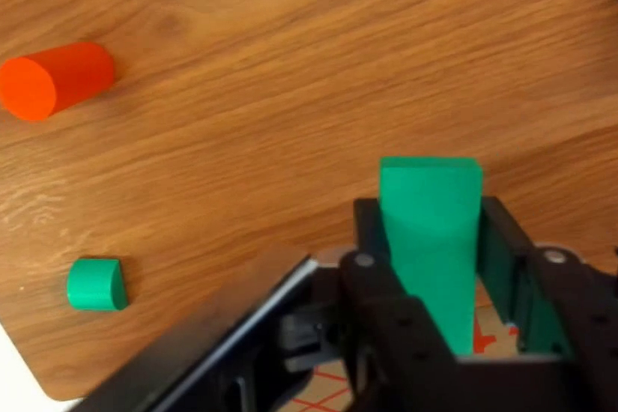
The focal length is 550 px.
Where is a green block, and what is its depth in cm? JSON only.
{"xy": [96, 283], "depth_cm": 34.1}
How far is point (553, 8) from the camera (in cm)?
27.7
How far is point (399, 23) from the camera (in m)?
0.286
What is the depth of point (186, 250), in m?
0.348
